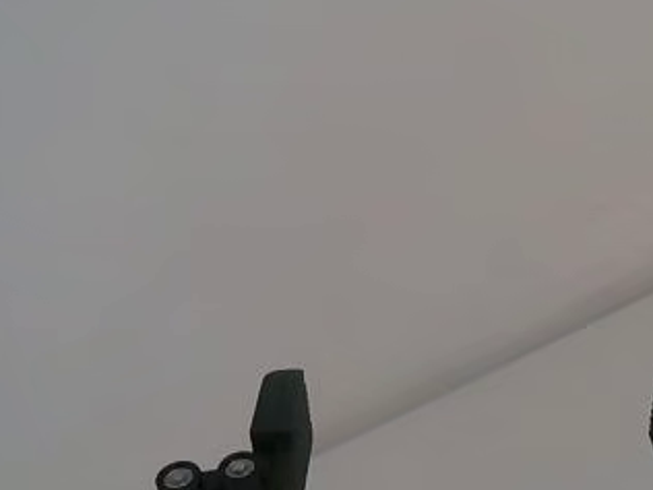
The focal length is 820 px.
What is the Euclidean distance between the surface at 120,488 and the surface at 261,220?
=> 16.3 cm
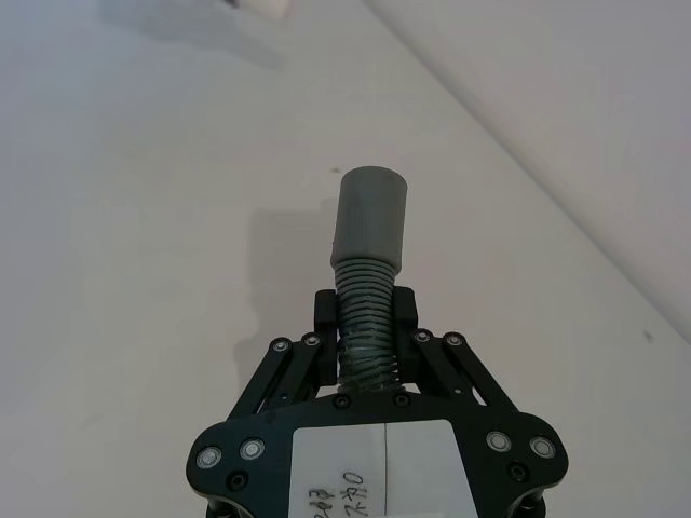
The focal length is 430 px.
What is the Euclidean distance between the surface at 333,71 and the surface at 523,489?
=> 39.3 cm
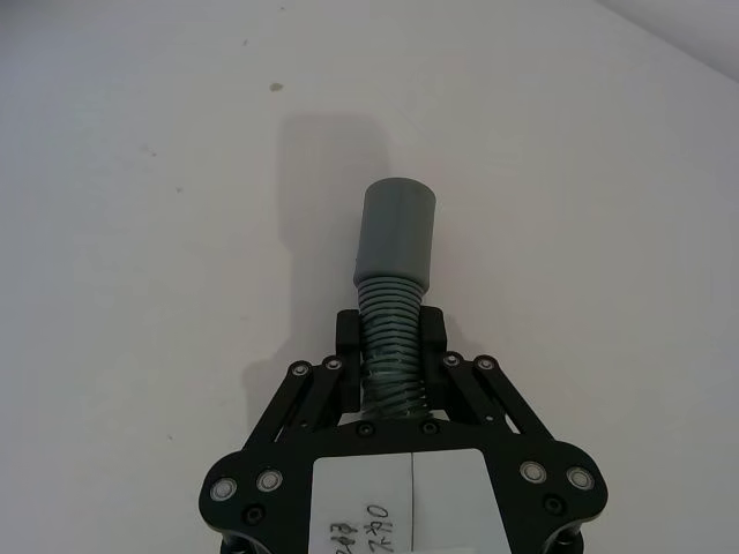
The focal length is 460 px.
What is the Euclidean distance between the surface at 599,155 and the surface at 569,170?
=> 2.2 cm
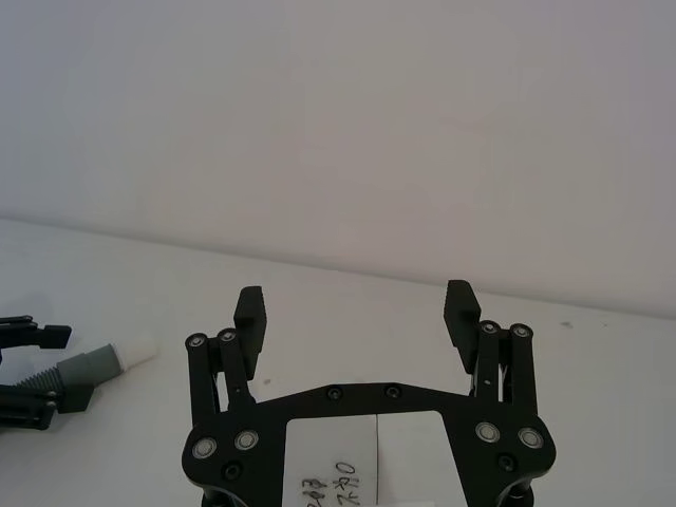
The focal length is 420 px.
What is the Euclidean distance between the surface at 524,69 and the surface at 346,165?
=> 19.6 cm
